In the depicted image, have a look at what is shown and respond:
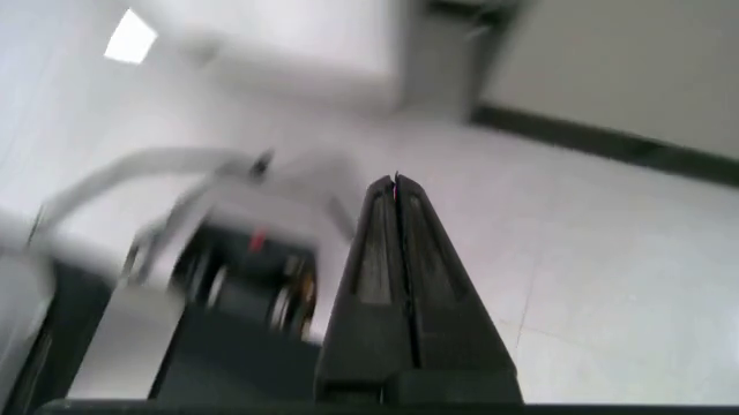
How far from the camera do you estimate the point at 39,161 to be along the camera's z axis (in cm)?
101.4

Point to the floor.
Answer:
(601,265)

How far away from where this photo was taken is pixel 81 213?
1.002m

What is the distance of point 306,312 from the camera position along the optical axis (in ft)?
2.914

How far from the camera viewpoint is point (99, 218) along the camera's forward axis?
3.281 ft

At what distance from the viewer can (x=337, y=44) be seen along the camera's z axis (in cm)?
89.7
